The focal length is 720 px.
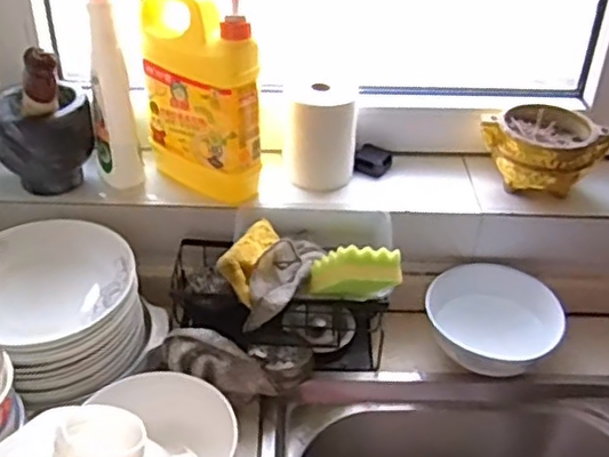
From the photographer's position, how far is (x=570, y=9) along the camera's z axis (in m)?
0.852

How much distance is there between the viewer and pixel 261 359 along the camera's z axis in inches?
29.29

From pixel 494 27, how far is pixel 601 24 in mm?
158

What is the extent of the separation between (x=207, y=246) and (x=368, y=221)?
7.25 inches

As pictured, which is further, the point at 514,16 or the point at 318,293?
the point at 514,16

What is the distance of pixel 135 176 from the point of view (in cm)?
81.8

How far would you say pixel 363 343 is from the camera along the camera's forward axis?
806mm

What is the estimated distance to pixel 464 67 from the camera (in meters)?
1.015

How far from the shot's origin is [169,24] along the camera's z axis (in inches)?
29.43

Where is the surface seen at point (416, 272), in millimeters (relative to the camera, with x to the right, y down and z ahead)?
(134, 52, 856)

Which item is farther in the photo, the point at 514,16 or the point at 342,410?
the point at 514,16

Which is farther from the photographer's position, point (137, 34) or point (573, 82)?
point (573, 82)

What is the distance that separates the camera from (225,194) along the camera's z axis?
0.800 m

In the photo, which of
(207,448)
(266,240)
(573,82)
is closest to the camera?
(207,448)

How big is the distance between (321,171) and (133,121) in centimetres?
21.7

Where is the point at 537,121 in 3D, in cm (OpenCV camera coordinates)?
(27.0, -12.4, 82.2)

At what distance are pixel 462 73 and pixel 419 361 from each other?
1.425 feet

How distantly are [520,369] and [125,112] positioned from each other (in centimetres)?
50.4

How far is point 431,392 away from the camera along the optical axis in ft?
2.607

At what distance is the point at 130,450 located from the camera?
0.335m

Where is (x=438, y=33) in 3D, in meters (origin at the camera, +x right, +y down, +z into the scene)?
(0.188, -0.274, 0.996)

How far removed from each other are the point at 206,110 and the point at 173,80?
49 mm

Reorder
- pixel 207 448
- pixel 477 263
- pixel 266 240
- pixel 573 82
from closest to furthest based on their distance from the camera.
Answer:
pixel 207 448 → pixel 266 240 → pixel 477 263 → pixel 573 82
